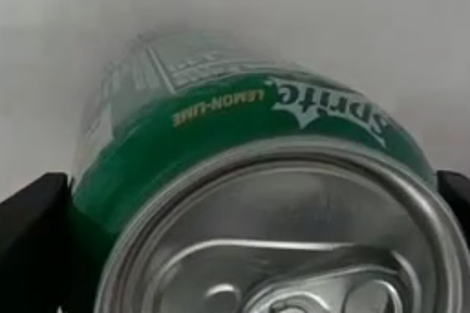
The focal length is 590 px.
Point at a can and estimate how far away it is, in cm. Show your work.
Position in the image: (271, 306)
Endpoints: (72, 227), (458, 227)
Size in pixels = 458 - 72 = 386 px
Actual size: about 5.7 cm
Depth = focal length * actual size / size in pixels = 590 * 5.7 / 386 = 8.7 cm
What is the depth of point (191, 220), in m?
0.09
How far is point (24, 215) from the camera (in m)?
0.09
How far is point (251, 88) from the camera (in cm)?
9.2
